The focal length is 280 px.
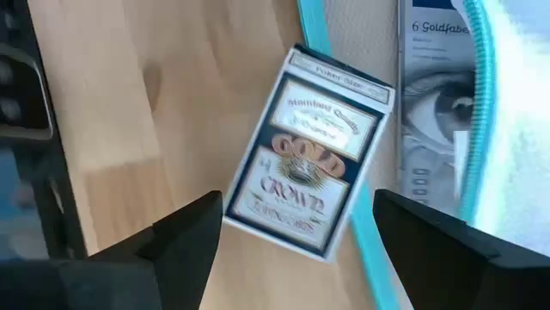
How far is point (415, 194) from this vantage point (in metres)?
0.17

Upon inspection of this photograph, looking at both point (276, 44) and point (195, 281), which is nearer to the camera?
point (195, 281)

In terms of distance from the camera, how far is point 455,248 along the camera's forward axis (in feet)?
0.21

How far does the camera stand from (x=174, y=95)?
6.51 inches

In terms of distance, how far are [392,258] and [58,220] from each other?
0.17 m

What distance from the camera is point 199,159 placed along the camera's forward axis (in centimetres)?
16.5

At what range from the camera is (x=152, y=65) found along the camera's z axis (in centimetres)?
16.5

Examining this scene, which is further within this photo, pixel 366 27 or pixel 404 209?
pixel 366 27

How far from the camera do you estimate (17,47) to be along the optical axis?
157mm

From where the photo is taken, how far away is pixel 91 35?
162mm

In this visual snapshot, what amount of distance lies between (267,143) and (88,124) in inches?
4.17

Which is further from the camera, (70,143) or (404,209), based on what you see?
(70,143)

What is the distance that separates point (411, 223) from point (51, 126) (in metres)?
0.19

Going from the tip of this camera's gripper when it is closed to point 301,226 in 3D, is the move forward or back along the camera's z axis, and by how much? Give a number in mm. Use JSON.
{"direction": "forward", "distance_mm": 33}

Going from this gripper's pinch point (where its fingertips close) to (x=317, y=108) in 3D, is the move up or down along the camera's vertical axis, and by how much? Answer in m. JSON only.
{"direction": "up", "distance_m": 0.044}

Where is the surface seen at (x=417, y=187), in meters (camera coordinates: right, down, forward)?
(0.090, 0.020, 0.175)

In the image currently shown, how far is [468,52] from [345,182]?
12.8 cm

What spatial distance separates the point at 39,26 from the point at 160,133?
0.09 m

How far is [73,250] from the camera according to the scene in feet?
0.51

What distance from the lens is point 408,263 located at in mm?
84

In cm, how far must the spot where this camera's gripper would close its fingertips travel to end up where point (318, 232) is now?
4.1

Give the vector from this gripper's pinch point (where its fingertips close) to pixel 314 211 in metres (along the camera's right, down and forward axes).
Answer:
(0.010, 0.010, 0.034)

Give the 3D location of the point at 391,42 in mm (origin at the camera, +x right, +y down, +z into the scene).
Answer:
(76, -74, 180)

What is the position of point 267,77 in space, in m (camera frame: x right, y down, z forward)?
(-0.004, -0.048, 0.171)

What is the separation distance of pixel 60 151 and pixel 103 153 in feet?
0.08
